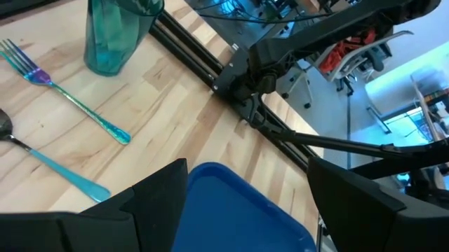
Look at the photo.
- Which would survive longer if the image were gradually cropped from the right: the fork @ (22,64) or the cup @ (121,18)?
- The fork.
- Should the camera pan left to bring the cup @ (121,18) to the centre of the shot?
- Yes.
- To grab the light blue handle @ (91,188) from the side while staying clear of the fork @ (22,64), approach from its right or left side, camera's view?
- Right.
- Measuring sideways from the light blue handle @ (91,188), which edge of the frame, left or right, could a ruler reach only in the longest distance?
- Right.
